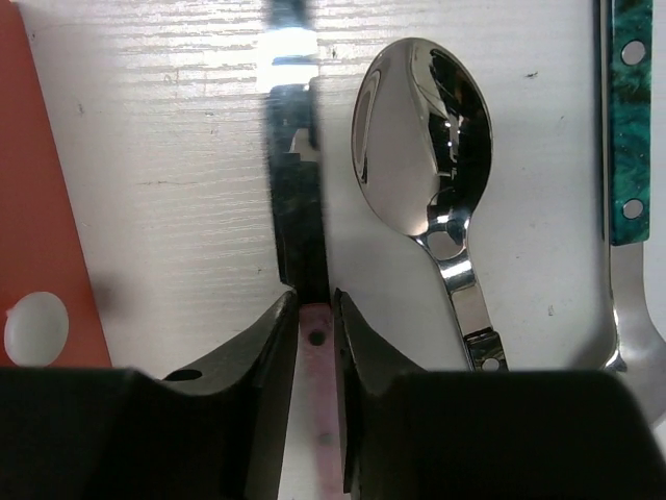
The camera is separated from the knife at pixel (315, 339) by 15.5 centimetres.
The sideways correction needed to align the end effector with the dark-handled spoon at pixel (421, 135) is 3.0 centimetres to the right.
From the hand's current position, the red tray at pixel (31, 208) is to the left.
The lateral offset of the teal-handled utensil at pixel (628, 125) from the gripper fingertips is 9.6 centimetres to the right.
